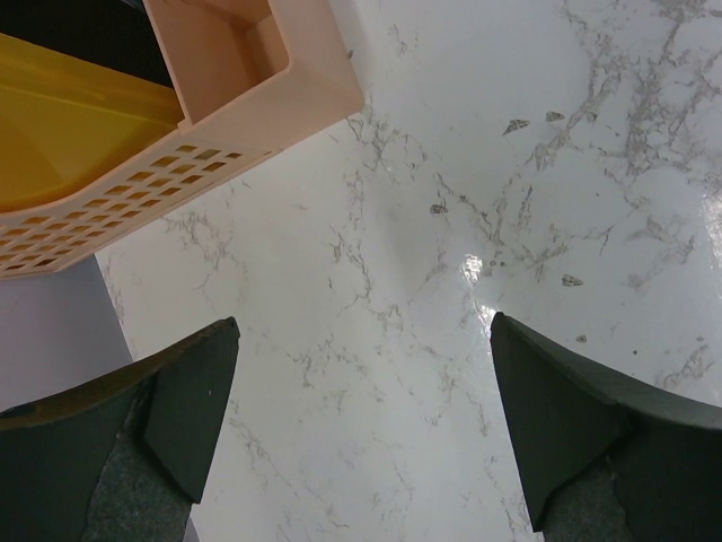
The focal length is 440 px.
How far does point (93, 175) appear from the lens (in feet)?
0.801

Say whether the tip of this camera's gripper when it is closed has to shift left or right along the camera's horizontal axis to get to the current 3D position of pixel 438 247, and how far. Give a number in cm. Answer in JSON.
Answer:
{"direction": "right", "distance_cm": 4.5}

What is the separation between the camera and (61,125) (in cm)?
19.1

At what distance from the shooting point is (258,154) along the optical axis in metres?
0.288

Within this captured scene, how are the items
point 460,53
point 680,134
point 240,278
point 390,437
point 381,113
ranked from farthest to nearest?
point 240,278
point 390,437
point 381,113
point 460,53
point 680,134

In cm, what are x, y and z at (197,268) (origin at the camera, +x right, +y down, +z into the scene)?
(-13.0, -0.3, 33.8)

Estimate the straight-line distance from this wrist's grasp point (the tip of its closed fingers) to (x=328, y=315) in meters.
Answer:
0.157

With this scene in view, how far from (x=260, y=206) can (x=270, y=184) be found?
17mm

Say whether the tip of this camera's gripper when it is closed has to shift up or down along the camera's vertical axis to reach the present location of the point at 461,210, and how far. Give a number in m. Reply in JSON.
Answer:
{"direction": "up", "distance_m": 0.055}

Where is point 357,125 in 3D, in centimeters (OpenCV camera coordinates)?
(-0.6, -9.2, 27.7)

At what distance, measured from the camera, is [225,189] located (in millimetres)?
319

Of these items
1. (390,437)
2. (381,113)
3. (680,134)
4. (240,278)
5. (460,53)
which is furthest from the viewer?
(240,278)

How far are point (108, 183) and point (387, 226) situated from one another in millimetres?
163

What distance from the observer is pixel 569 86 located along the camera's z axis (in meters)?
0.233

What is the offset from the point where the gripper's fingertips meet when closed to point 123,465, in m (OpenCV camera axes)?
(-0.043, 0.017, -0.069)

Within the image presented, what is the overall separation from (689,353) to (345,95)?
0.763 feet

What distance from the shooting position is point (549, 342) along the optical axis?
115 millimetres

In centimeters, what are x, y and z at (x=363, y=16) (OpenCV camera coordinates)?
(-0.2, -15.5, 26.6)

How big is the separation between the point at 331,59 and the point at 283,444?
10.53 inches

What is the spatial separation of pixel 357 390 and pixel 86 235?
23.2 centimetres

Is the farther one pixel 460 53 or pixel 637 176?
pixel 460 53

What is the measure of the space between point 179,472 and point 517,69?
0.245 metres

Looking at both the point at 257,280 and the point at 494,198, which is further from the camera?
the point at 257,280

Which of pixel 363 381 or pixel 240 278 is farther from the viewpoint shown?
pixel 240 278

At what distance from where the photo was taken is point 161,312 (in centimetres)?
35.8

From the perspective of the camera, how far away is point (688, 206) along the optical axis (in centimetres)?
22.2

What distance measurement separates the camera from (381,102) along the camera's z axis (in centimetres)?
26.9
